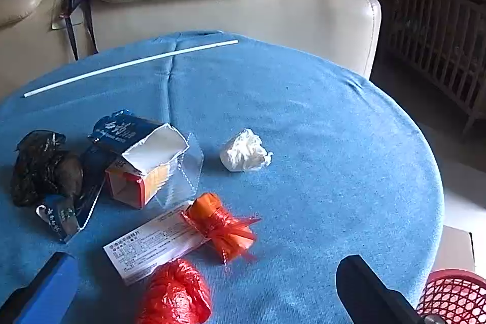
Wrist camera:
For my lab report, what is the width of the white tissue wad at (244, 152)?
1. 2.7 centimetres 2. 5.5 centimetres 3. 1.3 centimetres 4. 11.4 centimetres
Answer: 2
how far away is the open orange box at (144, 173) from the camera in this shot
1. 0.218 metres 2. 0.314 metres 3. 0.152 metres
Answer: 2
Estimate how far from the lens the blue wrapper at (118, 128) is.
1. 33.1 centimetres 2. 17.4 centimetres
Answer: 1
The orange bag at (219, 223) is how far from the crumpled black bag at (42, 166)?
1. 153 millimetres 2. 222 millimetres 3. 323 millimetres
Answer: 2
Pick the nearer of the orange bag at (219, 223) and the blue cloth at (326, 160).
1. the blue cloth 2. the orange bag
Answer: 2
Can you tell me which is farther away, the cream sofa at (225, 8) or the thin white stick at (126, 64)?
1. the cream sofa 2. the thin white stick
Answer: 1
